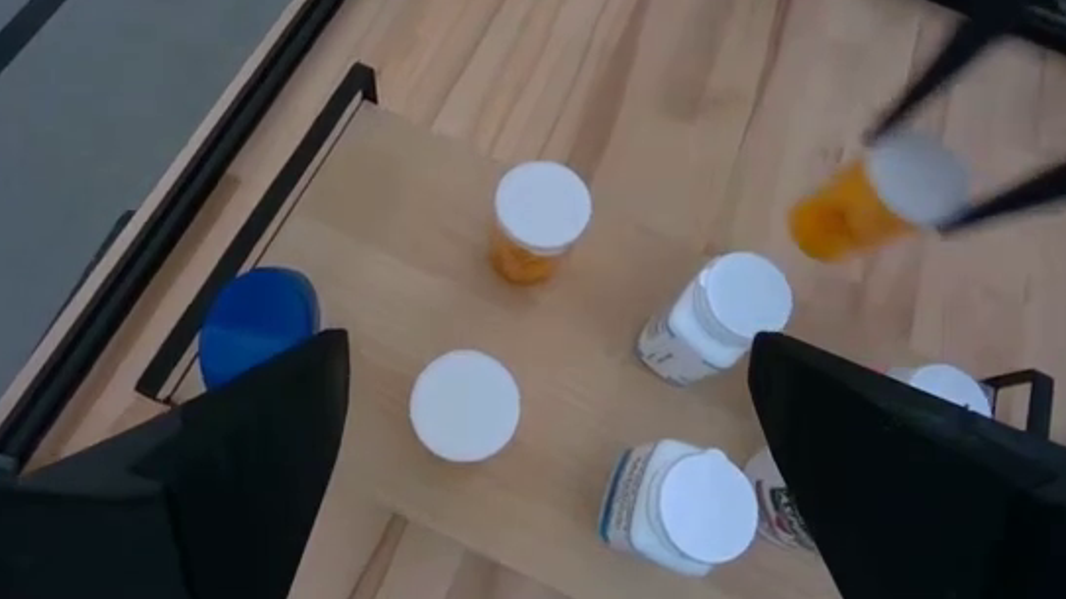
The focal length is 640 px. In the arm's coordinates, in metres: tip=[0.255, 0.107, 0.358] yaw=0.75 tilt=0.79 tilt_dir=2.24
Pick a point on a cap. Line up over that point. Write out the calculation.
Cap: at (464, 399)
Going straight down, the gripper lands at: (488, 485)
Error right in the image: about -0.014 m
Error up in the image: about 0.026 m
Image right, in the arm's axes = (cos(yaw), sin(yaw)) = (cos(0.75), sin(0.75)) = (0.732, 0.682)
Image up, in the arm's axes = (-sin(yaw), cos(yaw)) = (-0.682, 0.732)
Move = error right * image right + error up * image up = -0.014 * (0.732, 0.682) + 0.026 * (-0.682, 0.732) = (-0.028, 0.009) m
Goal = tip + move = (0.255, 0.107) + (-0.028, 0.009) = (0.227, 0.116) m
Distance to move = sqrt((-0.028)^2 + 0.009^2) = 0.029 m
Lined up before moving (within 0.02 m)? 0.029 >= 0.02, so no
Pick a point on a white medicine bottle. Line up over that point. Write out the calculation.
White medicine bottle: at (733, 305)
Going straight down, the gripper lands at: (488, 485)
Error right in the image: about 0.102 m
Error up in the image: about 0.069 m
Image right, in the arm's axes = (cos(yaw), sin(yaw)) = (cos(0.75), sin(0.75)) = (0.732, 0.682)
Image up, in the arm's axes = (-sin(yaw), cos(yaw)) = (-0.682, 0.732)
Move = error right * image right + error up * image up = 0.102 * (0.732, 0.682) + 0.069 * (-0.682, 0.732) = (0.028, 0.120) m
Goal = tip + move = (0.255, 0.107) + (0.028, 0.120) = (0.283, 0.227) m
Distance to move = sqrt(0.028^2 + 0.120^2) = 0.123 m
Lined up before moving (within 0.02 m)? 0.123 >= 0.02, so no
